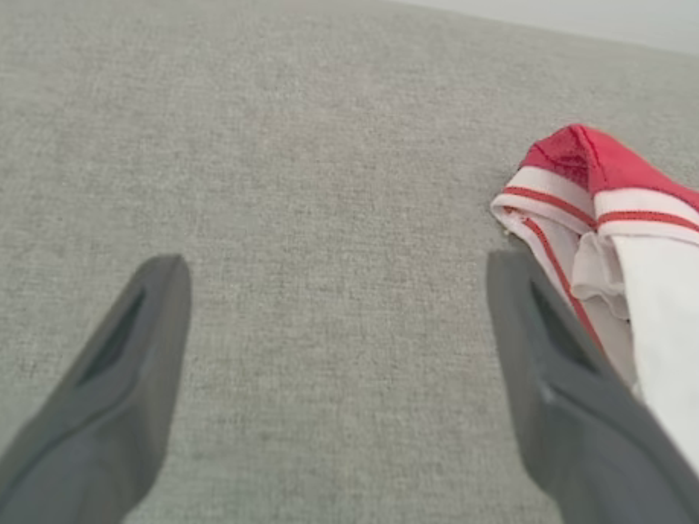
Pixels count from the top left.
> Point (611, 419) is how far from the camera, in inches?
3.0
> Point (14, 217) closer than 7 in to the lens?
No
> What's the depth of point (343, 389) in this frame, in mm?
212
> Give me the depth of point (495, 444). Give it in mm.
209
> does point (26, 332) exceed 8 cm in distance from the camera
Yes
